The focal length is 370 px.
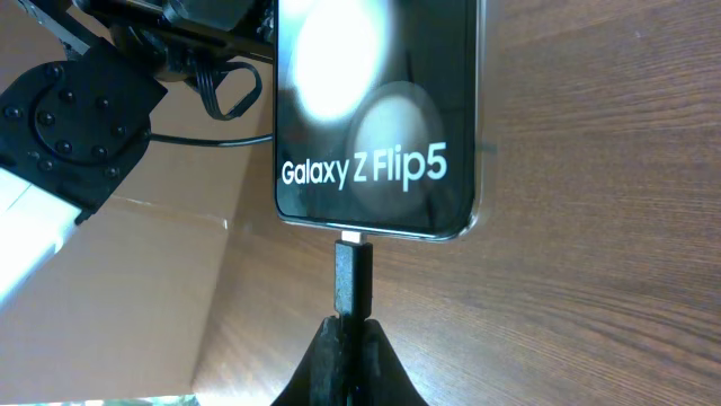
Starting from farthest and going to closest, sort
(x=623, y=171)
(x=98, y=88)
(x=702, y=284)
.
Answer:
(x=623, y=171)
(x=702, y=284)
(x=98, y=88)

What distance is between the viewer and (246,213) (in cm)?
81.7

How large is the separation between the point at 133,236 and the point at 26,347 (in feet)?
0.875

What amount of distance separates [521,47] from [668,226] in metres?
0.228

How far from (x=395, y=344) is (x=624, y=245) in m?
0.250

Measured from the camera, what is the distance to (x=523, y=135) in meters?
0.362

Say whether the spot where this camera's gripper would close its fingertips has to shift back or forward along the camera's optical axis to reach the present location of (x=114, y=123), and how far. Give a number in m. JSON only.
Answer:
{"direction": "forward", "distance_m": 0.087}

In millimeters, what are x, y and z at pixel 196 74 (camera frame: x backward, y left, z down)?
(-196, 87, -68)

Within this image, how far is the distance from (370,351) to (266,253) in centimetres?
65.9

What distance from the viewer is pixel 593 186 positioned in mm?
304

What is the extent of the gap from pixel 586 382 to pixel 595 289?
0.070 meters

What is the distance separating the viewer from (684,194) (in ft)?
0.847

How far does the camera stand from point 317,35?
0.093m

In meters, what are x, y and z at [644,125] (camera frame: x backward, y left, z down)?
(-0.286, -0.227, -0.060)

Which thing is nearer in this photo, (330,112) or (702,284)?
(330,112)

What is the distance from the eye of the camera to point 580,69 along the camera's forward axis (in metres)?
0.335

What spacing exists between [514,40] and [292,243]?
1.477 feet

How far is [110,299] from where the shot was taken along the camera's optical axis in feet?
2.453

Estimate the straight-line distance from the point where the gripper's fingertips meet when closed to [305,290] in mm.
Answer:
500

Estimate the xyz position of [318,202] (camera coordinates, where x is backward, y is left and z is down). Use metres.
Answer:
(-0.094, 0.010, 0.000)

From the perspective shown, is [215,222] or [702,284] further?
[215,222]

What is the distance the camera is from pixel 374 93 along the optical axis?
8.2 cm

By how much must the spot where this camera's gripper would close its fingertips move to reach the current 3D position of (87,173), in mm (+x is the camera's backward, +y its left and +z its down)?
(-85, 134, -49)

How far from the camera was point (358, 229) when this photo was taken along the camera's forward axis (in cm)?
8.6

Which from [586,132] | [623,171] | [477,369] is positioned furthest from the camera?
[477,369]

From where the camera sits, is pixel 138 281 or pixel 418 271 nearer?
pixel 418 271

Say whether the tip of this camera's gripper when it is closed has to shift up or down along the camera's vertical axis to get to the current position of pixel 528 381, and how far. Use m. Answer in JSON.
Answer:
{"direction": "down", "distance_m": 0.116}
